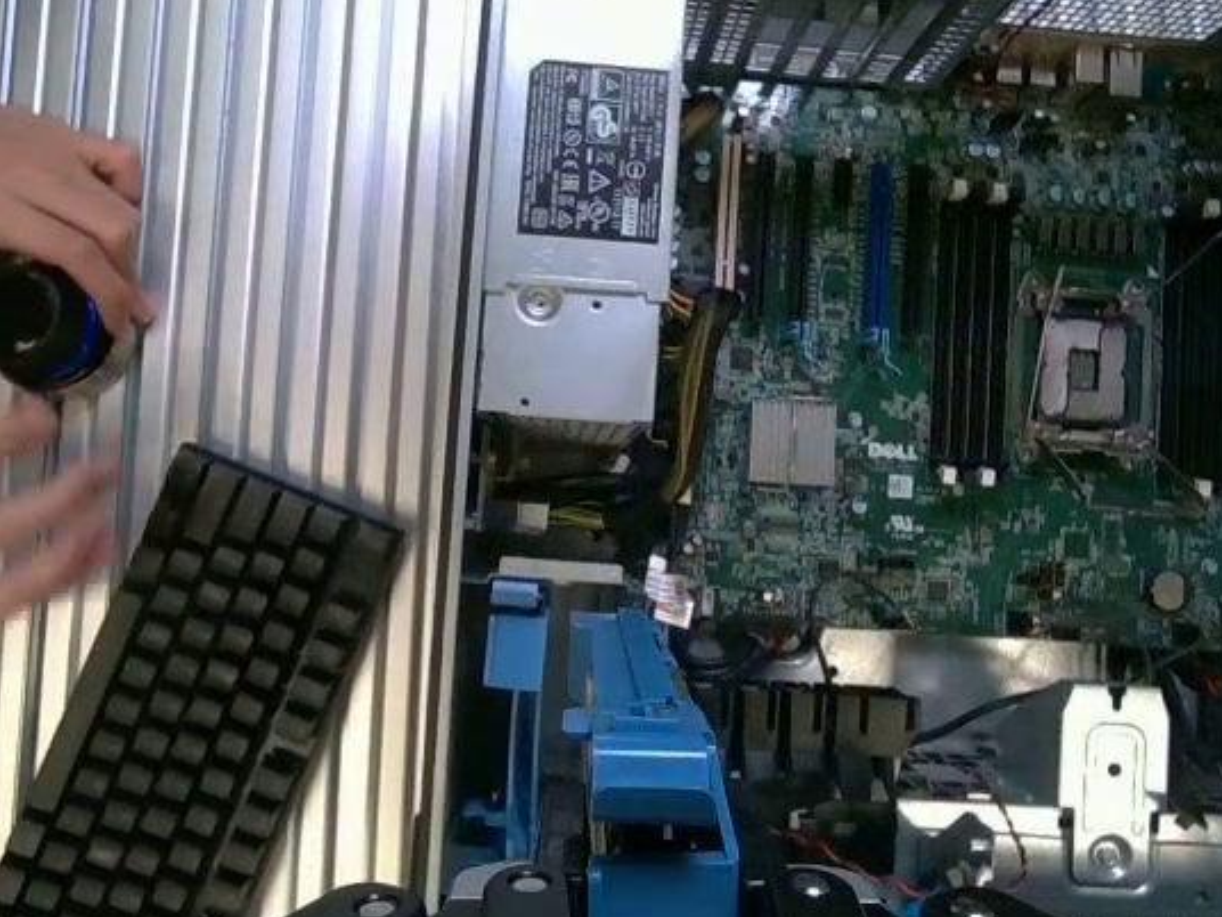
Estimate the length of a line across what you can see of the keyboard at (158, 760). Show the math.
Real size ≈ 11.6 cm
Opposite edges: (64, 719), (283, 815)
Apparent size = √((283 - 64)² + (815 - 719)²) = 239 px
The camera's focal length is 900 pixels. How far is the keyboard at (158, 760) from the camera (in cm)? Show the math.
Depth = focal length · real size / apparent size = 900 · 11.6 / 239 = 43.7 cm
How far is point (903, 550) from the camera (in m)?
0.466
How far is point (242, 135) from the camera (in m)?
0.478
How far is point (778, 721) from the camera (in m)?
0.395
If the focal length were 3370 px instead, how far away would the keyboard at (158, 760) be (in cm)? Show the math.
Depth = focal length · real size / apparent size = 3370 · 11.6 / 239 = 163.6 cm
